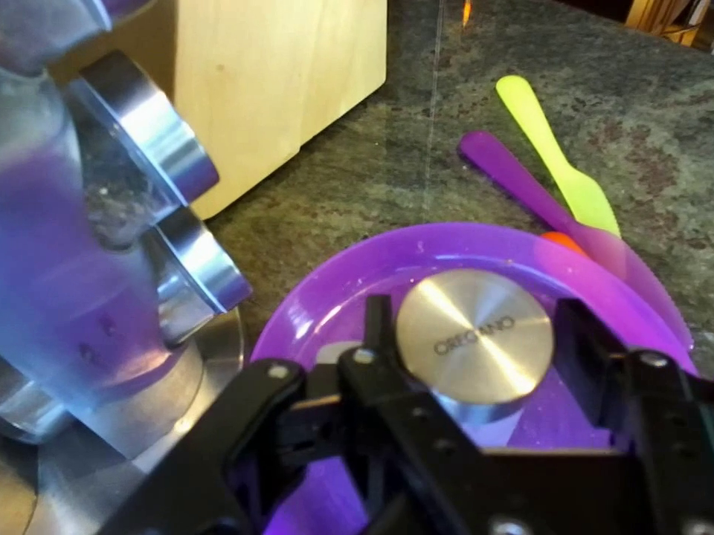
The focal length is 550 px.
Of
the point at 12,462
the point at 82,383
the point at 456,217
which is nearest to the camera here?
the point at 82,383

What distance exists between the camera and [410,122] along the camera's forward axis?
0.35m

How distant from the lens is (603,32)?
410 millimetres

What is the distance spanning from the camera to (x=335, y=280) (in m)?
0.26

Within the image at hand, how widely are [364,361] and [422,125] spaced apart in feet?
0.85

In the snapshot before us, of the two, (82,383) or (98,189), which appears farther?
(82,383)

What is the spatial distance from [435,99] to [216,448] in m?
0.32

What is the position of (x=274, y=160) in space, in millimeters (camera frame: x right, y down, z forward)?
(-47, -62, 318)

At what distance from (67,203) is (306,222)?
17.8 centimetres

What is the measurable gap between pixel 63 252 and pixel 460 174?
0.773ft

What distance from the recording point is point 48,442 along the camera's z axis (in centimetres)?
20.5

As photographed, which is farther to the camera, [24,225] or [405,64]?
[405,64]

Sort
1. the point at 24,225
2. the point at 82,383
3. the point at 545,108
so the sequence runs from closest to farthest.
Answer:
the point at 24,225 < the point at 82,383 < the point at 545,108

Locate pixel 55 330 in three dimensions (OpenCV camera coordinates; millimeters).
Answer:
(-80, 17, 147)

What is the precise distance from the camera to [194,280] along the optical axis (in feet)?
0.60

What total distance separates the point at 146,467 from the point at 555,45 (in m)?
0.38

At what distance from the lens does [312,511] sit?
0.20 m

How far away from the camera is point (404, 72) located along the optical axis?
0.39 metres

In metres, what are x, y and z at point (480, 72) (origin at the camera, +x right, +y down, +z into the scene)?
(0.087, -0.138, 0.384)

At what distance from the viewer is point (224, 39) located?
0.25 metres

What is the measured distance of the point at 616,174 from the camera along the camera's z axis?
0.32 metres

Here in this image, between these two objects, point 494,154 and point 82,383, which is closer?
point 82,383
